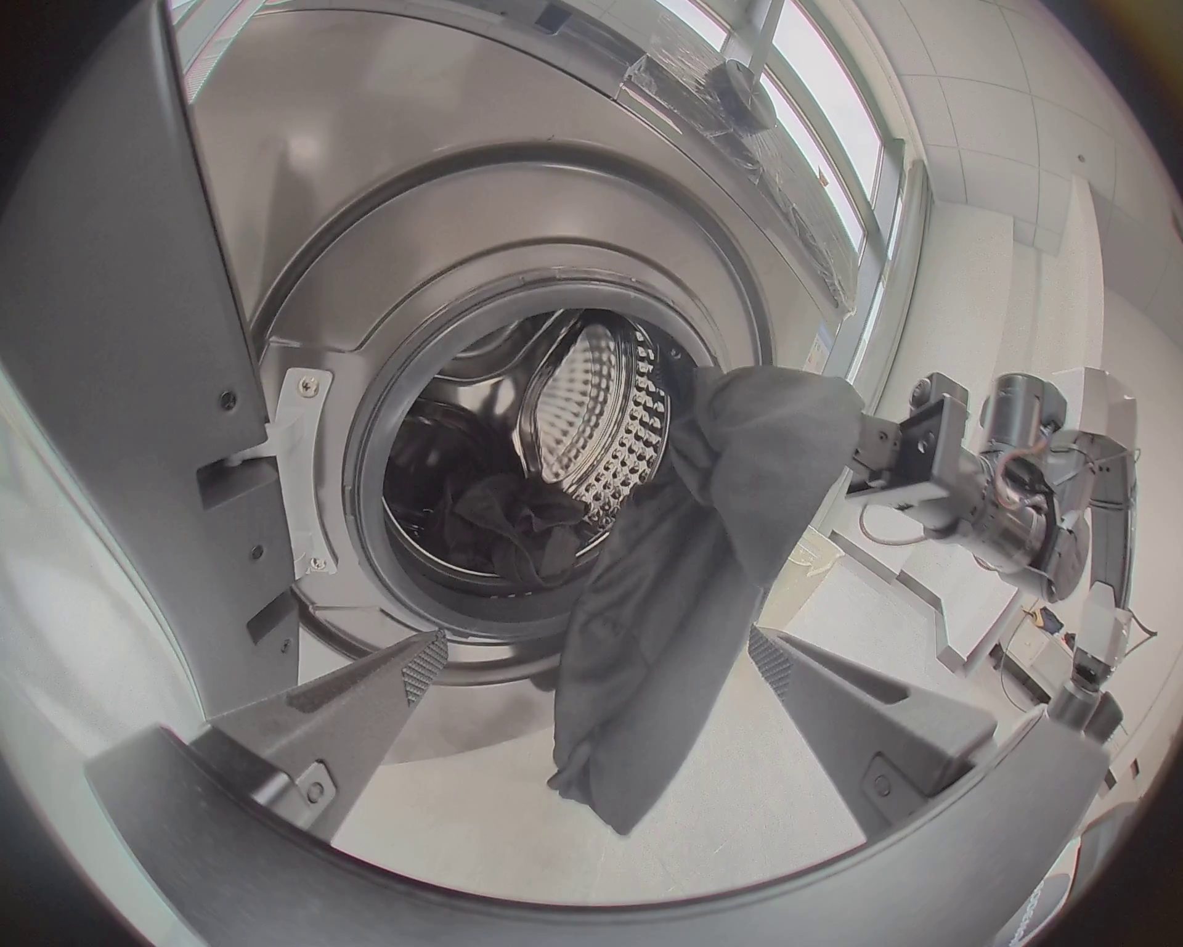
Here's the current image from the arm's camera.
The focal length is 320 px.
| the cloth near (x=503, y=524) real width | 177 mm |
